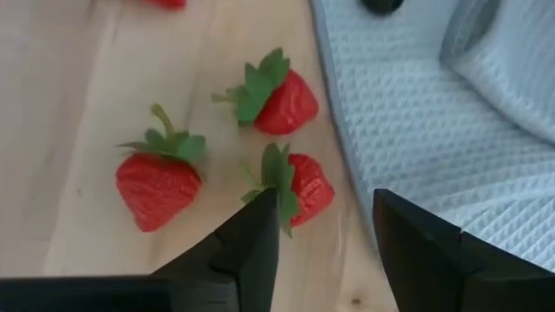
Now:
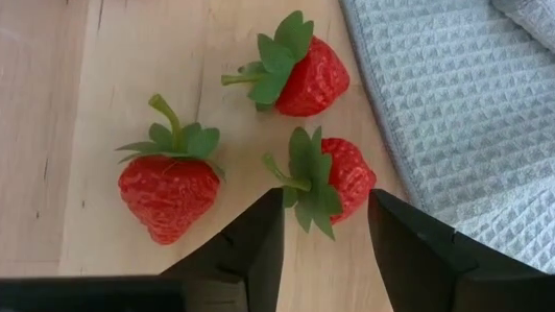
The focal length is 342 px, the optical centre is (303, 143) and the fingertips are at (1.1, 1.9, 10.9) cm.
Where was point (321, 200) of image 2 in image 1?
[283, 204]
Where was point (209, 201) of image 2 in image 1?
[190, 198]
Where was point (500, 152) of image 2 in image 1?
[439, 180]
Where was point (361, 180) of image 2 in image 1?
[319, 190]
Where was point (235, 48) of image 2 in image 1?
[225, 73]
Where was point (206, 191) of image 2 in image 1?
[189, 188]
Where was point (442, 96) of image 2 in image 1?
[396, 129]
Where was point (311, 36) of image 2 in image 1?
[288, 69]
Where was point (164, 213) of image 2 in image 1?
[151, 202]
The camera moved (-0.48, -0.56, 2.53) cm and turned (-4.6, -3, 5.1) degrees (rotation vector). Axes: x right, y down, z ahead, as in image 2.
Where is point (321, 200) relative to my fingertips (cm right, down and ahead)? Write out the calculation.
Same point in image 1: (283, 204)
Lens distortion: small
With the camera's turn undone = (283, 204) rotated by (4.6, 3, -5.1) degrees = (305, 177)
Shift in y = 177 − 200 = -23 px
Pixels from centre = 177 − 143 = 34 px
Depth = (focal length × move down − pixels from centre × move ahead) / shift = (342 × (-0.56) − 34 × 2.53) / (-23) = (-191.52 − 86.02) / (-23) = -277.54 / (-23) = 12.1 cm
Right of the camera = (x − centre x) × depth / focal length = (321 − 303) × 12.1 / 342 = 0.6 cm
Down from the camera = (y − centre y) × depth / focal length = (200 − 143) × 12.1 / 342 = 2.0 cm
From the fingertips = (right, down, depth) − fingertips = (0.6, 2.0, 12.1) − (1.1, 1.9, 10.9) = (-0.5, 0.1, 1.2) cm
If I closed now, would that point be between the fingertips? maybe
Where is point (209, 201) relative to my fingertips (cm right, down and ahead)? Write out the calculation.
Same point in image 1: (190, 198)
Lens distortion: small
With the camera's turn undone = (190, 198) rotated by (4.6, 3, -5.1) degrees = (215, 178)
Shift in y = 178 − 201 = -23 px
Pixels from centre = 178 − 143 = 35 px
Depth = (focal length × move down − pixels from centre × move ahead) / shift = (342 × (-0.56) − 35 × 2.53) / (-23) = (-191.52 − 88.55) / (-23) = -280.07 / (-23) = 12.2 cm
Right of the camera = (x − centre x) × depth / focal length = (209 − 303) × 12.2 / 342 = -3.4 cm
Down from the camera = (y − centre y) × depth / focal length = (201 − 143) × 12.2 / 342 = 2.1 cm
From the fingertips = (right, down, depth) − fingertips = (-3.4, 2.1, 12.2) − (1.1, 1.9, 10.9) = (-4.5, 0.2, 1.3) cm
If I closed now, would that point be between the fingertips? maybe
